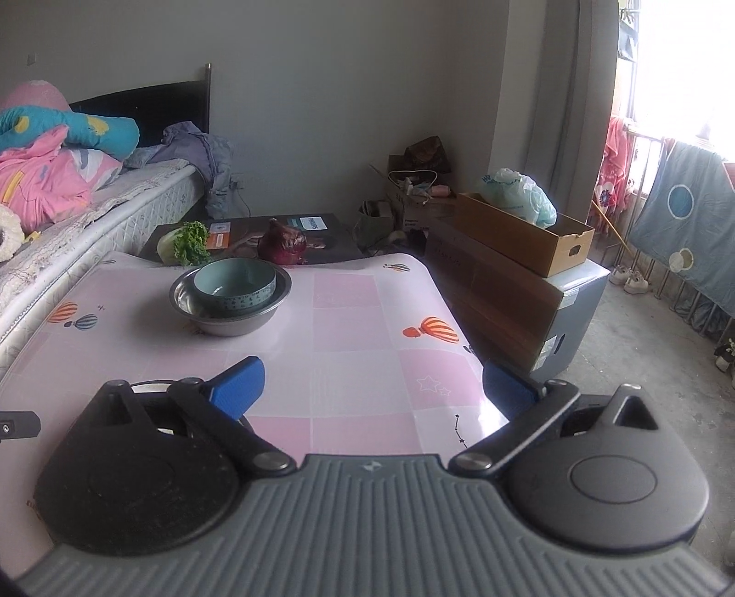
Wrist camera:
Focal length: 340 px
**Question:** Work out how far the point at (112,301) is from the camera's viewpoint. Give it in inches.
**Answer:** Its depth is about 17.4in.

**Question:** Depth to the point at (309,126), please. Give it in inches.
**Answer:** Somewhere near 69.5in.

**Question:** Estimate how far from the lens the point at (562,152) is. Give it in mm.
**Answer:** 1260mm.

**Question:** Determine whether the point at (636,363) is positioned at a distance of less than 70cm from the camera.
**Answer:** Nope.

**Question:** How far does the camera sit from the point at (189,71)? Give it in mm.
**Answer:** 1450mm, roughly.

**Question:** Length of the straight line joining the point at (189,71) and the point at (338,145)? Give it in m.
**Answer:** Roughly 0.999m.

